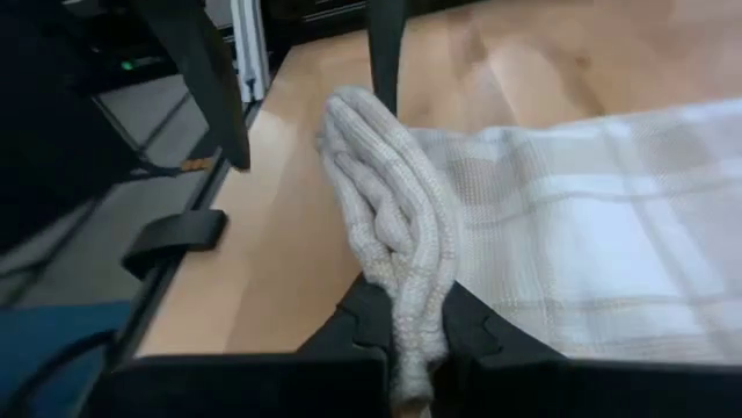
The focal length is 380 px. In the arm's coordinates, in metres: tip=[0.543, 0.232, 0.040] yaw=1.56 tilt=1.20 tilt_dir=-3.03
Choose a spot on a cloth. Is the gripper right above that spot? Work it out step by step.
Cloth: at (575, 218)
Spot straight below the gripper: (409, 274)
Error right in the image ≈ 0.060 m
Error up in the image ≈ 0.033 m
Image right, in the arm's axes = (cos(yaw), sin(yaw)) = (cos(1.56), sin(1.56)) = (0.011, 1.000)
Image up, in the arm's axes = (-sin(yaw), cos(yaw)) = (-1.000, 0.011)
Move = error right * image right + error up * image up = 0.060 * (0.011, 1.000) + 0.033 * (-1.000, 0.011) = (-0.032, 0.060) m
New position = tip + move = (0.543, 0.232) + (-0.032, 0.060) = (0.511, 0.292) m
Length of the move = sqrt((-0.032)^2 + 0.060^2) = 0.068 m
Lined up (within 0.02 m)? 0.068 >= 0.02, so no
